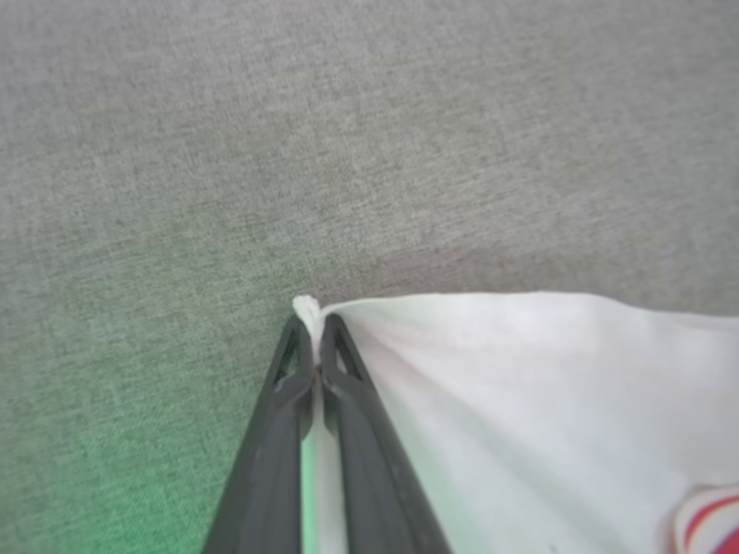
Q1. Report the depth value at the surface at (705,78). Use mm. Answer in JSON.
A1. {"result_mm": 140}

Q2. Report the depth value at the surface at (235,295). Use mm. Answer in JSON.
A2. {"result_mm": 95}

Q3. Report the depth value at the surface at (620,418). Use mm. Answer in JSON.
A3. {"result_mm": 119}

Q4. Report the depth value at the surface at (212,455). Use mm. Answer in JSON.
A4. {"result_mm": 93}

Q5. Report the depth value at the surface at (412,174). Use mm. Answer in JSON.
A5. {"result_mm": 109}

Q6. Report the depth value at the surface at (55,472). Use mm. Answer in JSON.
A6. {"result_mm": 83}

